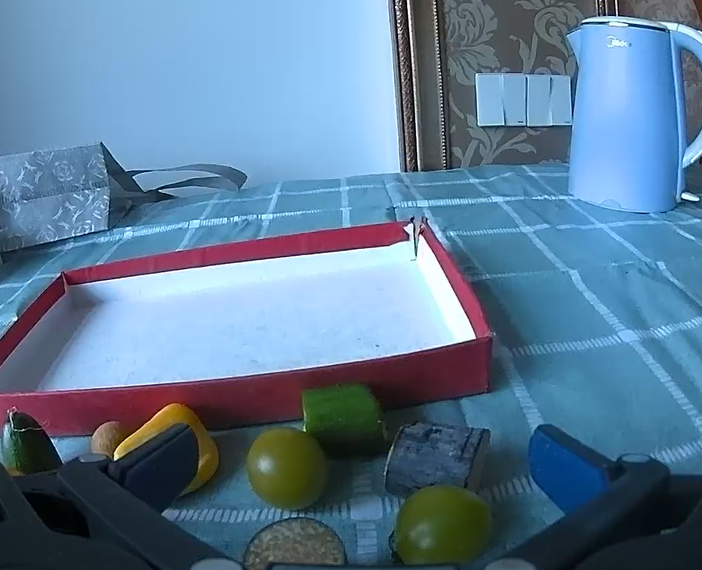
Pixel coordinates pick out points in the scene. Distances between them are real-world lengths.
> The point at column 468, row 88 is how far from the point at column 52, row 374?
Around 0.724 m.
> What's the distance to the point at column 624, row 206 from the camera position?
Around 0.531 m.
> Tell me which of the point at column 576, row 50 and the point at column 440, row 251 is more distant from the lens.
The point at column 576, row 50.
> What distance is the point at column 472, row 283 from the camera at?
Around 0.387 m.
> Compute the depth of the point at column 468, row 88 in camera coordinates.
Around 0.769 m.
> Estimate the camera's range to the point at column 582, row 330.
Around 0.310 m.
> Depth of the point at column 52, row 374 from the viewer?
Around 0.308 m.
